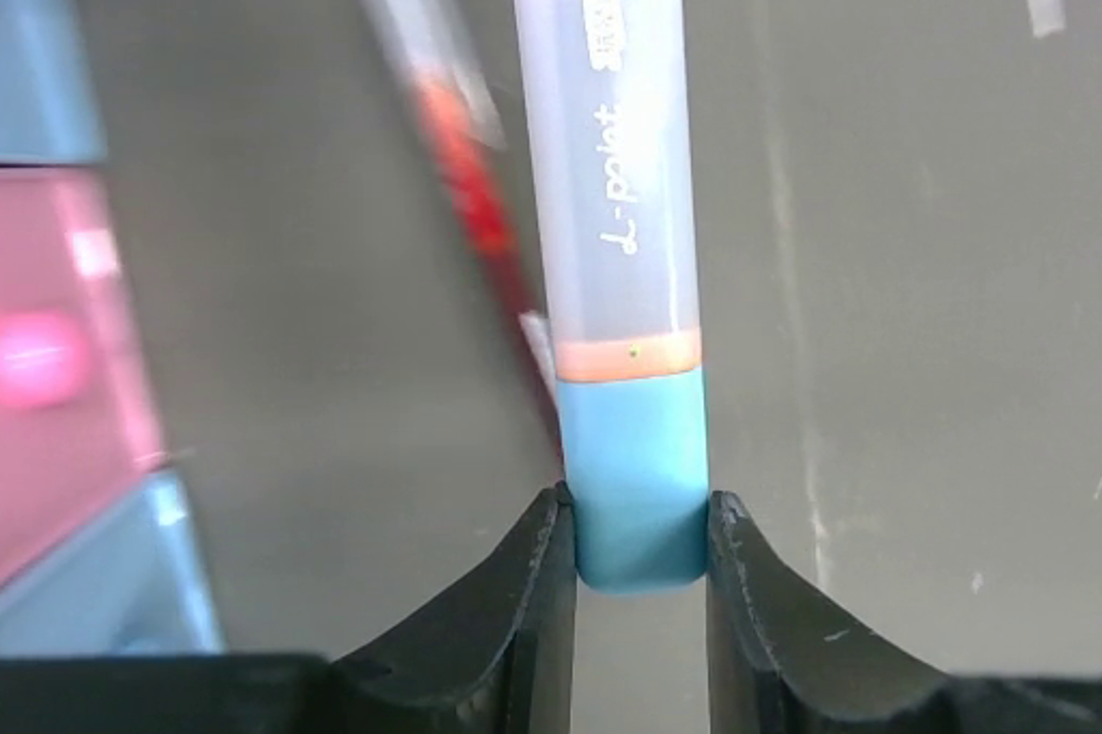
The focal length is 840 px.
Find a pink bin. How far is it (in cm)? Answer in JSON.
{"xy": [48, 435], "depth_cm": 16.6}
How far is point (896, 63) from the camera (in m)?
0.192
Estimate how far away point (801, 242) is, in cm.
20.2
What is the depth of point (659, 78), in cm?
11.6
